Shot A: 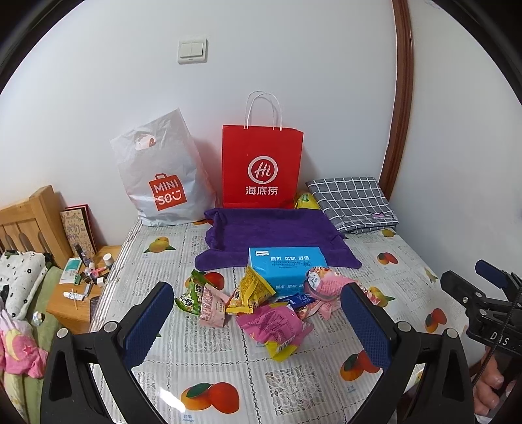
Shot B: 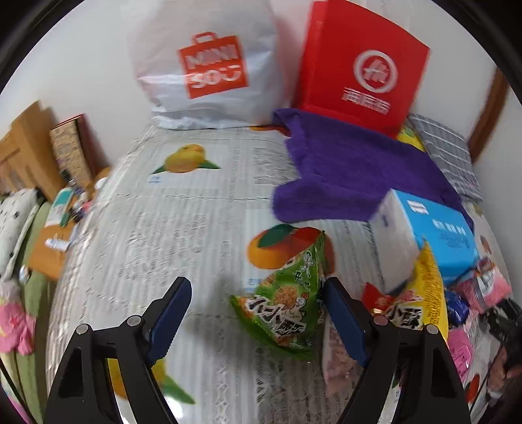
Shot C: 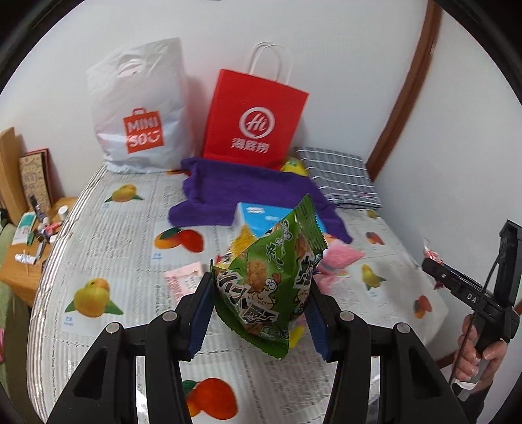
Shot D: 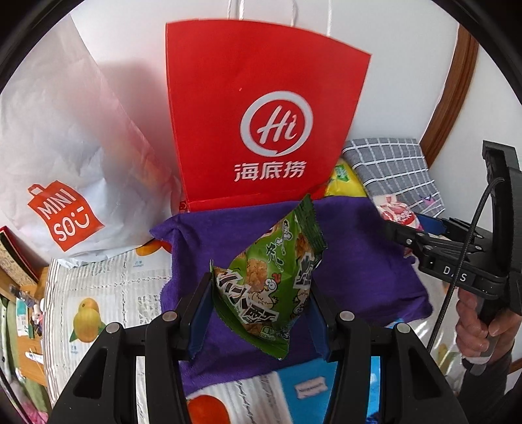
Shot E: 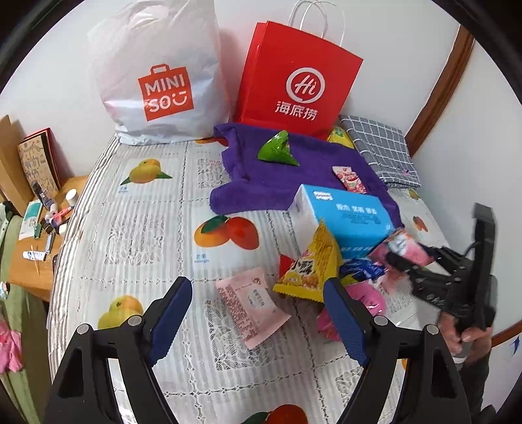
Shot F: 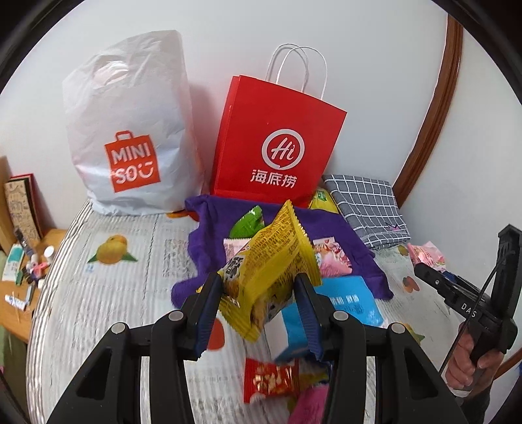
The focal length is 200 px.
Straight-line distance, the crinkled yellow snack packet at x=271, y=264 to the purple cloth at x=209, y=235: 9.0 inches.
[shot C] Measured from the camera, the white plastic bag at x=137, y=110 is 12.3 inches away.
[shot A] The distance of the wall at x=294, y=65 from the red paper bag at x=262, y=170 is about 14.6 inches.
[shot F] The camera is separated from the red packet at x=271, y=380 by 6.4 inches.
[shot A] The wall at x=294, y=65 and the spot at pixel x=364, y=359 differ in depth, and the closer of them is the spot at pixel x=364, y=359.
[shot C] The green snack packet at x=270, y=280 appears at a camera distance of 3.8 inches.
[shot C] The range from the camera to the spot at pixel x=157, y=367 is 1.8 inches.
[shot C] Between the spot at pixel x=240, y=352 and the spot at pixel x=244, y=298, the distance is 6.1 inches.
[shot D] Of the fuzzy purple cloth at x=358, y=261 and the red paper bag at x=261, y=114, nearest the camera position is the red paper bag.
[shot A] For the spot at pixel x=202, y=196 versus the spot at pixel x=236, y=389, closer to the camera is the spot at pixel x=236, y=389.
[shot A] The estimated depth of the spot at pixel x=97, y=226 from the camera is 25.5 inches.
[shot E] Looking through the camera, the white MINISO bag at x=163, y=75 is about 9.1 inches away.
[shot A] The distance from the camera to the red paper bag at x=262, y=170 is 21.8 inches.
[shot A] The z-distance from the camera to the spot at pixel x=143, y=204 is 19.7 inches.
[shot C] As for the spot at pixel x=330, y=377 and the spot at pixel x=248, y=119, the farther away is the spot at pixel x=248, y=119.
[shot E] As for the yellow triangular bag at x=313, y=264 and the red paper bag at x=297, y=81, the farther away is the red paper bag.
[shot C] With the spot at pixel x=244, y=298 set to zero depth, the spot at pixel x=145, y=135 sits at 10.2 inches.
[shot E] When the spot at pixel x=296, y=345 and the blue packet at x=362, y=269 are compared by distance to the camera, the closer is the spot at pixel x=296, y=345.
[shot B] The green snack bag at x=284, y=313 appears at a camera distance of 3.8 inches.
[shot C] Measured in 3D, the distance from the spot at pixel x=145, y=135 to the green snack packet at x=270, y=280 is 17.0 inches.
